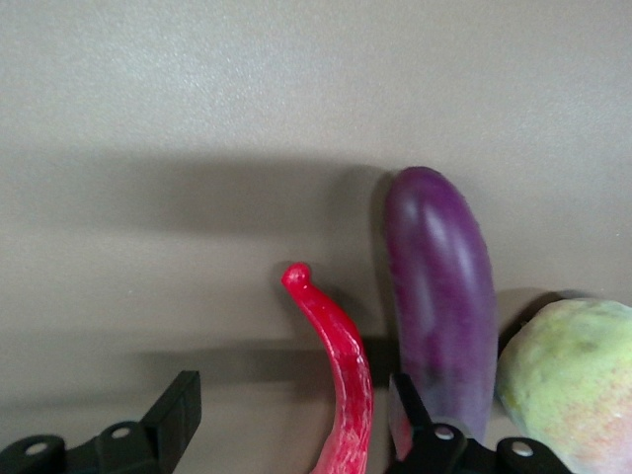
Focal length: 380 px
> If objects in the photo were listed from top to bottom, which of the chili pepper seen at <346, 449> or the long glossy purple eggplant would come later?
The chili pepper
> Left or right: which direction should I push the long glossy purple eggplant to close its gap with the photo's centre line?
Left
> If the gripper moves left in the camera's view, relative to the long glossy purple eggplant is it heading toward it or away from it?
Away from it
